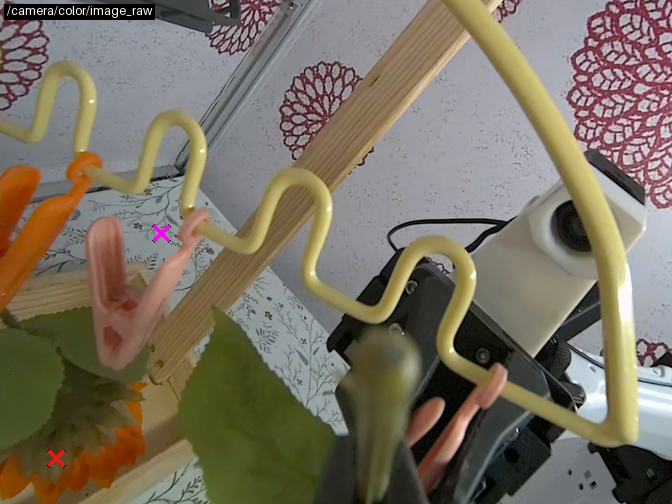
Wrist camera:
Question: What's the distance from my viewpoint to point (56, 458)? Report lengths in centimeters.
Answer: 26.2 cm

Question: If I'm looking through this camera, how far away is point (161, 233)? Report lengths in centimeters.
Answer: 76.0 cm

